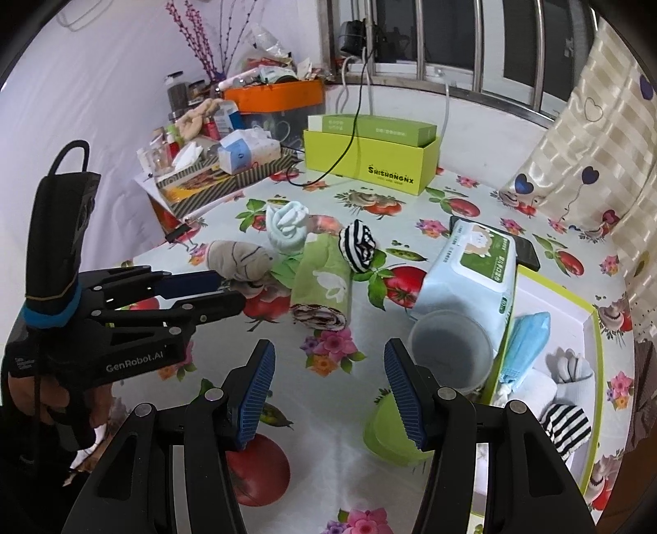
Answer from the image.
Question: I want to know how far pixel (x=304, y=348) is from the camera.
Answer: 9.3 inches

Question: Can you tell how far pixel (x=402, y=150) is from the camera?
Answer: 15.5 inches

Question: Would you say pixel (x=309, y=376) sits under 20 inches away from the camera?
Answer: yes

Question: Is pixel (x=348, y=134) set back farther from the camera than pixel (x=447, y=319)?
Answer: yes

